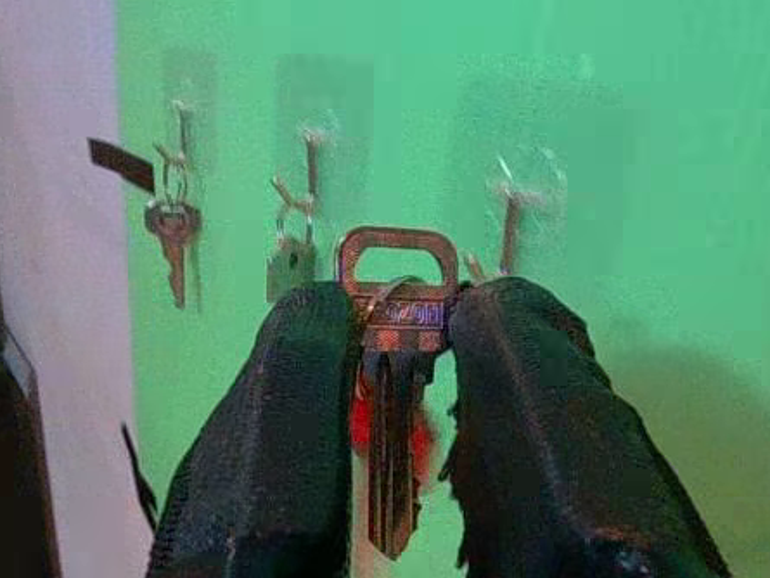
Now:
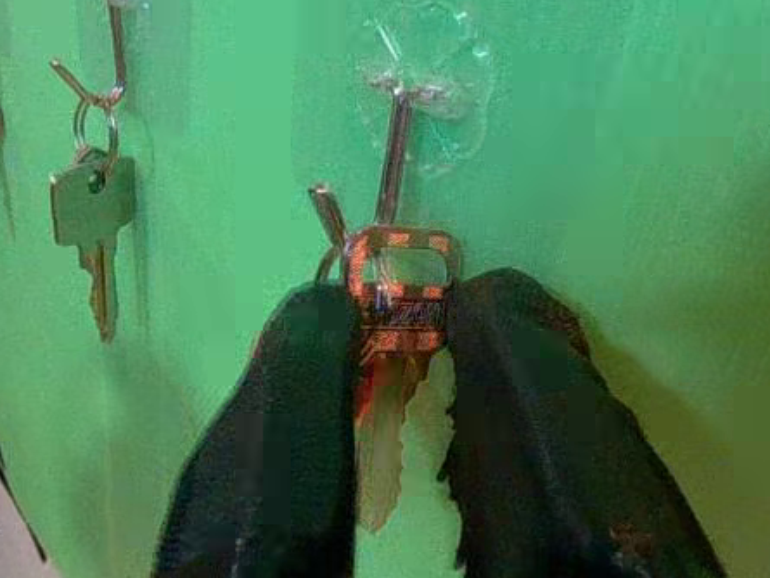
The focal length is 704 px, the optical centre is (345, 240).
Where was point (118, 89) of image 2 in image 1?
[311, 199]
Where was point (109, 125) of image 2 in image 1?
[307, 223]
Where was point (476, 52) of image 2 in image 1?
[558, 175]
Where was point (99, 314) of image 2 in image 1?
hidden
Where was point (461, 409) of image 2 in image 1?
on the gripper
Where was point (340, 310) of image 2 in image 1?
on the gripper
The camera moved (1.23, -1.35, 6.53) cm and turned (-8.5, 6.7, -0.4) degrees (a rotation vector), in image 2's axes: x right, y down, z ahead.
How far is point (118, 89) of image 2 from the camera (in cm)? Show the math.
In image 1: (311, 199)
Lens distortion: small
Without the rotation = (311, 199) rotated by (8.5, -6.7, 0.4) degrees = (227, 91)
Disparity in x = 227 - 118 = 109 px
Pixels from centre = 227 - 345 = -118 px
Depth = (focal length × move right - pixels from centre × move ahead) / disparity = (704 × 1.23 - (-118) × 6.53) / 109 = (865.92 - (-770.54)) / 109 = 1636.46 / 109 = 15.0 cm
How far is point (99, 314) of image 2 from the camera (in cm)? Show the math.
In image 1: hidden, so can't triangulate
Estimated depth ≈ 17.4 cm
